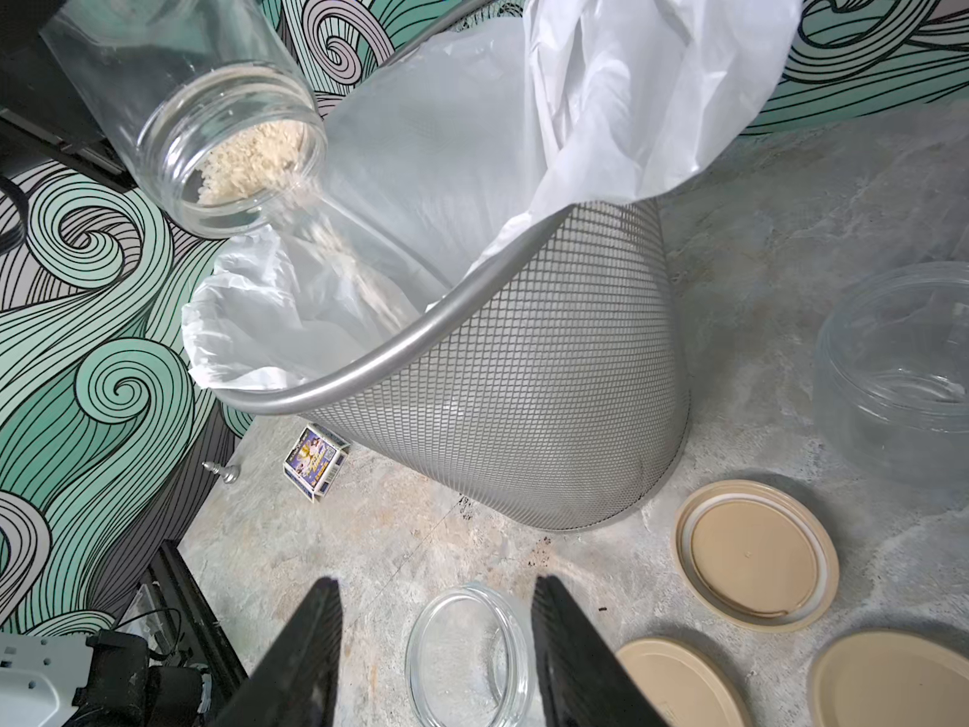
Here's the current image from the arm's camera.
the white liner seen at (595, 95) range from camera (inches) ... 5
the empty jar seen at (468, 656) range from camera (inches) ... 13
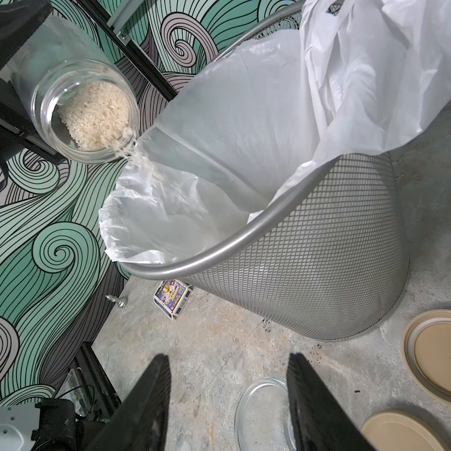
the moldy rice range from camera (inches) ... 9
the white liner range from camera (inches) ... 13
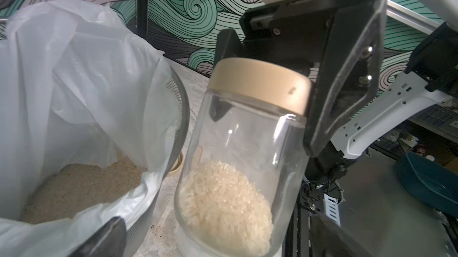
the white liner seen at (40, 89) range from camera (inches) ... 9
